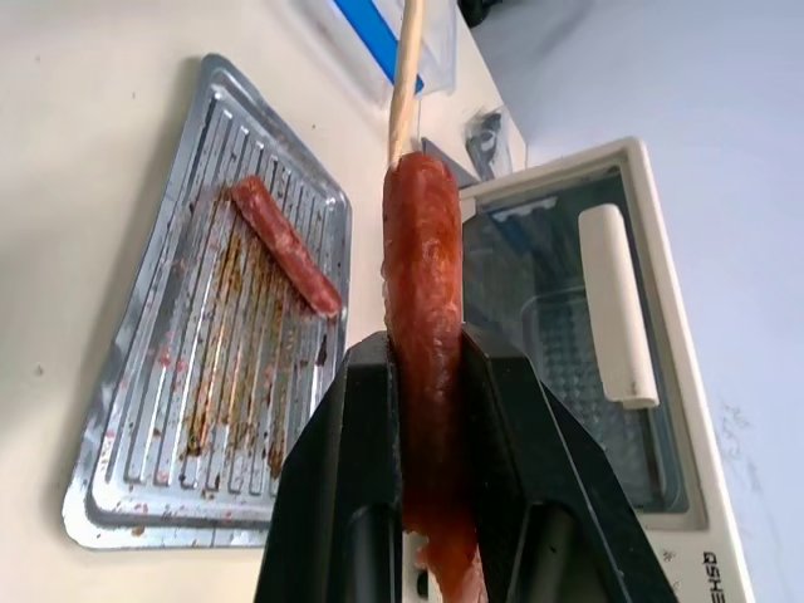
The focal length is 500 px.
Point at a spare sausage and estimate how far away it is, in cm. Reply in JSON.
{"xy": [287, 246], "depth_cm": 25.8}
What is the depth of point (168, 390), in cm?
20.4
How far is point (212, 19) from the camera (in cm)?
26.5
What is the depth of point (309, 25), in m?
0.351
